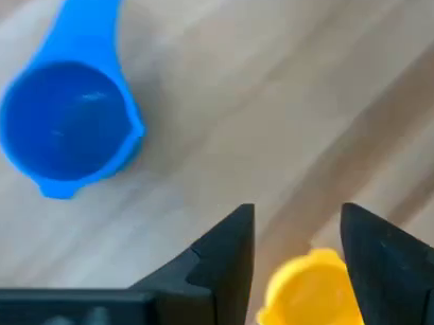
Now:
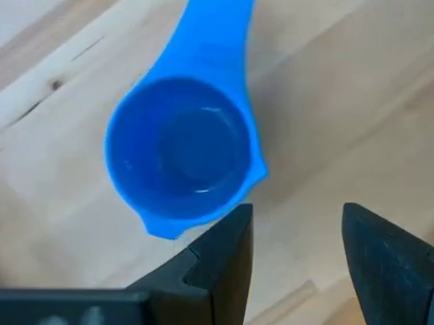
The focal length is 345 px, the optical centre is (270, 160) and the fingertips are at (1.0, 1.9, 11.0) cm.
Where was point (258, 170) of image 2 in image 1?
[137, 131]
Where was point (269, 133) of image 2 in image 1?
[152, 117]
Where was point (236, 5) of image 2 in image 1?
[105, 3]
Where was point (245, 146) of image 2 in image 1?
[124, 114]
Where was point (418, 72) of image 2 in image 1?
[273, 51]
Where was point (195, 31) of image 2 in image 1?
[72, 24]
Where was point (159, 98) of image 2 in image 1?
[47, 83]
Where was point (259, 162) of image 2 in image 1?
[137, 123]
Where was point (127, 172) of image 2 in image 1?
[20, 144]
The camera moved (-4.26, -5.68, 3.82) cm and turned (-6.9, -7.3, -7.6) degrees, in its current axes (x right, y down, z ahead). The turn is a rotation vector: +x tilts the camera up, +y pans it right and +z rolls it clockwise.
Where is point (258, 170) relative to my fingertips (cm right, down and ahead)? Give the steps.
Match in image 1: (137, 131)
Lens distortion: small
With the camera's turn undone = (137, 131) rotated by (6.9, 7.3, 7.6) degrees = (191, 76)
Parallax in y = 76 − 170 = -94 px
Pixels from centre = 76 − 160 = -84 px
Depth = (focal length × move down − pixels from centre × move ahead) / parallax = (345 × (-5.68) − (-84) × 3.82) / (-94) = (-1959.6 − (-320.88)) / (-94) = -1638.72 / (-94) = 17.4 cm
Right of the camera = (x − centre x) × depth / focal length = (258 − 270) × 17.4 / 345 = -0.6 cm
Down from the camera = (y − centre y) × depth / focal length = (170 − 160) × 17.4 / 345 = 0.5 cm
Offset = (right, down, depth) − fingertips = (-0.6, 0.5, 17.4) − (1.0, 1.9, 11.0) = (-1.6, -1.4, 6.4) cm
Is that point where the fingertips would close? no
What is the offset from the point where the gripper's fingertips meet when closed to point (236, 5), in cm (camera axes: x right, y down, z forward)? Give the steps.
Match in image 1: (105, 3)
Lens distortion: small
With the camera's turn undone = (105, 3) rotated by (6.9, 7.3, 7.6) degrees = (172, -59)
Parallax in x = 172 − 236 = -64 px
Pixels from centre = 172 − 270 = -98 px
Depth = (focal length × move right − pixels from centre × move ahead) / parallax = (345 × (-4.26) − (-98) × 3.82) / (-64) = (-1469.7 − (-374.36)) / (-64) = -1095.34 / (-64) = 17.1 cm
Right of the camera = (x − centre x) × depth / focal length = (236 − 270) × 17.1 / 345 = -1.7 cm
Down from the camera = (y − centre y) × depth / focal length = (5 − 160) × 17.1 / 345 = -7.7 cm
Offset = (right, down, depth) − fingertips = (-1.7, -7.7, 17.1) − (1.0, 1.9, 11.0) = (-2.7, -9.6, 6.1) cm
Is that point where the fingertips would close? no
